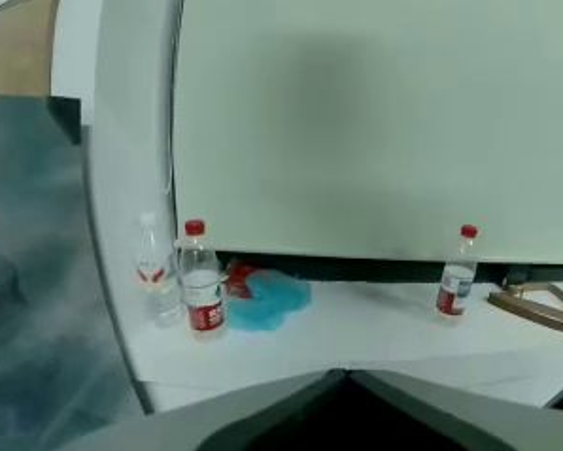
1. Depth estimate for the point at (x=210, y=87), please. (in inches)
I'd say 21.7 inches.
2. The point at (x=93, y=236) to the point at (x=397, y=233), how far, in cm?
The distance is about 57.2 centimeters.
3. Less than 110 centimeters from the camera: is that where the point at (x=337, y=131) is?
yep
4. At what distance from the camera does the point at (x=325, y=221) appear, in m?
Somewhere near 0.604 meters.
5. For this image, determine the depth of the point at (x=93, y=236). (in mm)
410 millimeters, roughly.
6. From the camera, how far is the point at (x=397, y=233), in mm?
Its depth is about 591 millimeters.
